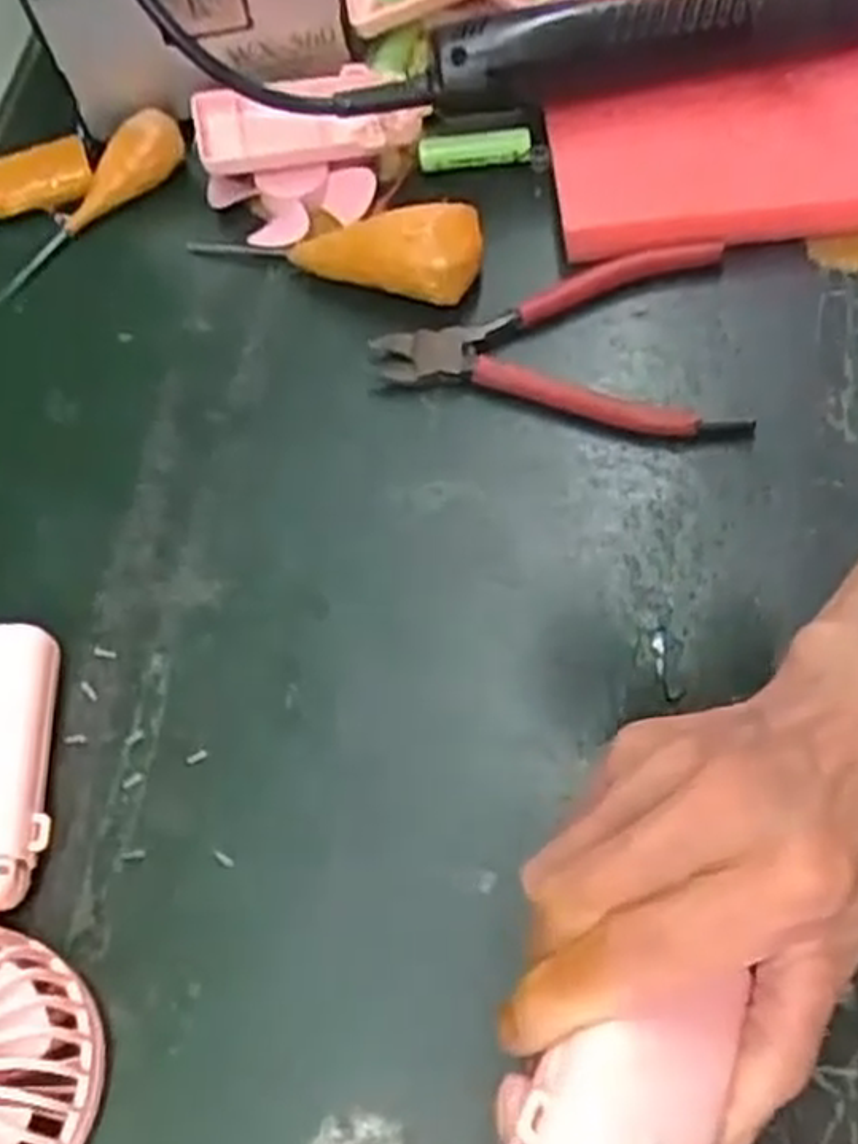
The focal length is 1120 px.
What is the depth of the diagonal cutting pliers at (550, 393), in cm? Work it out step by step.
Edges: (374, 343), (752, 432)
Actual span parallel to the image plane ≈ 15.8 cm
Span in pixels = √((752 − 374)² + (432 − 343)²) = 388 px
Distance from the camera = focal length × actual span / span in pixels = 1120 × 15.8 / 388 = 45.6 cm
